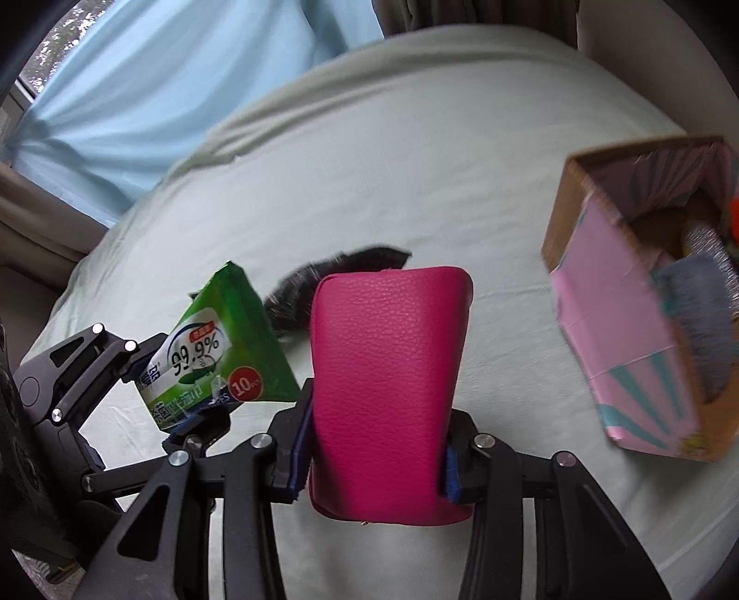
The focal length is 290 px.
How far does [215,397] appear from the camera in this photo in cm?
11.5

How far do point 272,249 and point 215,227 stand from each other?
120 mm

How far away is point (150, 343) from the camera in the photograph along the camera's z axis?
121mm

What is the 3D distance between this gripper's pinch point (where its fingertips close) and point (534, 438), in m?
0.108

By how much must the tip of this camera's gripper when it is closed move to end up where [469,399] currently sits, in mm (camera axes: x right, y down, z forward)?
(60, 18, 32)

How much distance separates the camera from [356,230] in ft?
0.755

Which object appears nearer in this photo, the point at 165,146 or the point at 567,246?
the point at 567,246

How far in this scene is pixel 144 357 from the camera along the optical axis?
0.368 feet

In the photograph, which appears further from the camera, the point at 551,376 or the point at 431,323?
the point at 551,376

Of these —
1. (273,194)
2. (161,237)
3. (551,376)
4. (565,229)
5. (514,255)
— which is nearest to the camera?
(565,229)

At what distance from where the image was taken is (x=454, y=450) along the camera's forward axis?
74 millimetres

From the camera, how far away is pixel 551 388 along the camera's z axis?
0.480ft

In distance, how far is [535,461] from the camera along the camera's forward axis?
0.214 feet

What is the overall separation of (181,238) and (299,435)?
0.380 m

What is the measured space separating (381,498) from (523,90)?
0.416 meters

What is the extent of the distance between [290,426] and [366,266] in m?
0.108

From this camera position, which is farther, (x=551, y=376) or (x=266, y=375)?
(x=551, y=376)

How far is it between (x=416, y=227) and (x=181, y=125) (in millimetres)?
759

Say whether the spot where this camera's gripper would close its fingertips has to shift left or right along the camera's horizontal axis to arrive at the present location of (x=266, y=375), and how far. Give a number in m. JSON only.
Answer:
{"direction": "left", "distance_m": 0.050}

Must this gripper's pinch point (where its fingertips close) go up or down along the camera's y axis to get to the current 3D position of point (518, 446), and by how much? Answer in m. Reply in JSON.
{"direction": "down", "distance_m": 0.046}

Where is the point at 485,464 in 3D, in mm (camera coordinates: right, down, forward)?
(32, 43, 67)

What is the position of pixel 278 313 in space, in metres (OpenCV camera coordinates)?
(-0.065, 0.002, 0.196)

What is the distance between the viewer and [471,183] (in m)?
0.211

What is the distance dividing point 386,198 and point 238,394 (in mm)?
194

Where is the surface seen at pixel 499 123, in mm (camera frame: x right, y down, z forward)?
(135, -197, 226)

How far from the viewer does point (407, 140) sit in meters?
0.252

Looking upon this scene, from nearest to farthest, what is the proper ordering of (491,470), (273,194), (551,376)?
(491,470) < (551,376) < (273,194)
